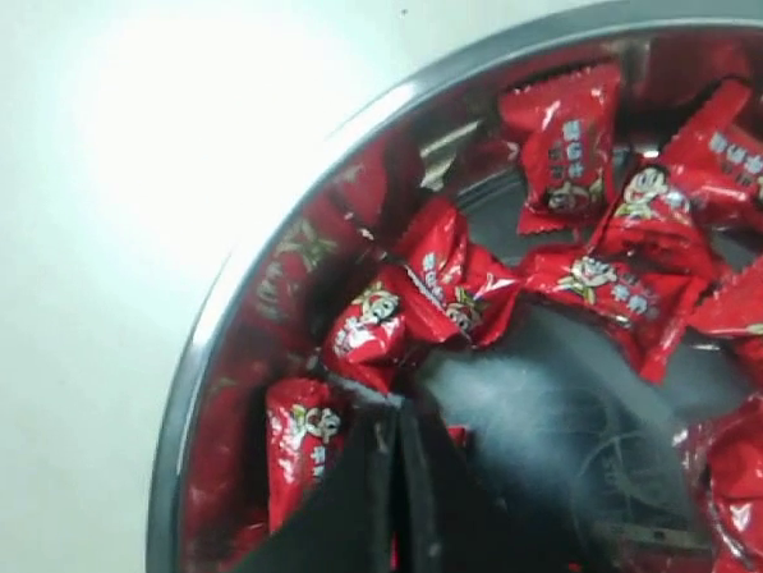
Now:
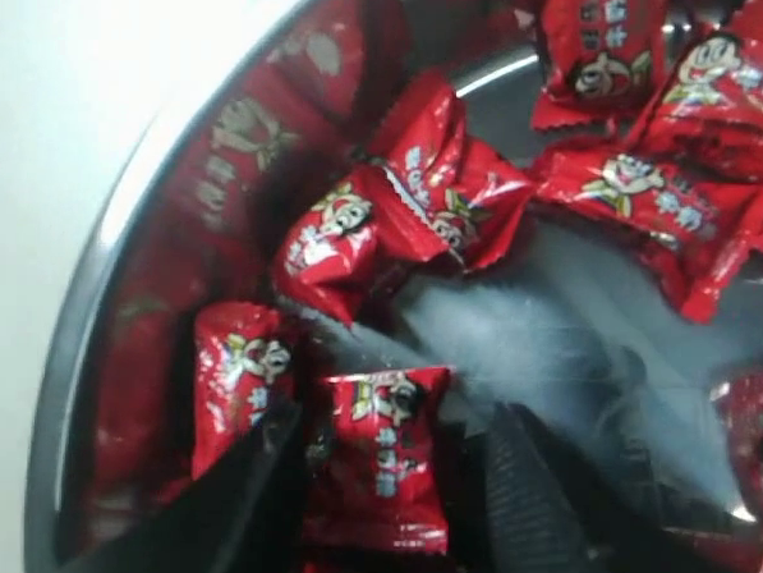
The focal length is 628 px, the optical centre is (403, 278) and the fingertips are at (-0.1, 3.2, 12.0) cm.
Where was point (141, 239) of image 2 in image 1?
[225, 334]
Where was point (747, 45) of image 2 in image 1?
[672, 174]
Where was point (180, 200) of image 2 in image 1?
[251, 300]
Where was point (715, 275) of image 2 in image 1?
[662, 346]
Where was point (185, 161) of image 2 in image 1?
[258, 271]
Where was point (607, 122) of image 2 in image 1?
[573, 232]
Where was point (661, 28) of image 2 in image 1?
[610, 161]
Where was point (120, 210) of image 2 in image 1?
[212, 312]
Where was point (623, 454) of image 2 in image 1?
[603, 489]
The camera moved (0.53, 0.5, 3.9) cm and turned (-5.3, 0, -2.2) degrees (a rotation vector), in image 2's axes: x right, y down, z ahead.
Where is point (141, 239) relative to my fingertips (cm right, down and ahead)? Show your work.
Same point in image 1: (225, 334)
Lens distortion: small
With the camera's turn undone = (225, 334) rotated by (5.3, 0, 2.2) degrees = (225, 269)
Disparity in x = 225 - 141 = 84 px
Pixels from centre = 225 - 403 = -178 px
Depth = (focal length * move right - pixels from centre * move ahead) / disparity = (628 * 0.53 - (-178) * 3.9) / 84 = (332.84 - (-694.2)) / 84 = 1027.04 / 84 = 12.2 cm
Right of the camera = (x - centre x) * depth / focal length = (141 - 403) * 12.2 / 628 = -5.1 cm
Down from the camera = (y - centre y) * depth / focal length = (239 - 278) * 12.2 / 628 = -0.8 cm
Offset = (right, down, depth) - fingertips = (-5.1, -0.8, 12.2) - (-0.1, 3.2, 12.0) = (-5.0, -4.0, 0.2) cm
Is that point where the fingertips would close? no
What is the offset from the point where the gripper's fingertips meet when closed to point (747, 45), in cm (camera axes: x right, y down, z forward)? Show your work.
Same point in image 1: (672, 174)
Lens distortion: small
With the camera's turn undone = (672, 174) rotated by (5.3, 0, 2.2) degrees = (682, 124)
Disparity in y = 124 - 45 = 79 px
Pixels from centre = 124 - 278 = -154 px
Depth = (focal length * move down - pixels from centre * move ahead) / disparity = (628 * 0.5 - (-154) * 3.9) / 79 = (314 - (-600.6)) / 79 = 914.6 / 79 = 11.6 cm
Right of the camera = (x - centre x) * depth / focal length = (747 - 403) * 11.6 / 628 = 6.4 cm
Down from the camera = (y - centre y) * depth / focal length = (45 - 278) * 11.6 / 628 = -4.3 cm
Offset = (right, down, depth) - fingertips = (6.4, -4.3, 11.6) - (-0.1, 3.2, 12.0) = (6.5, -7.5, -0.4) cm
Is that point where the fingertips would close? no
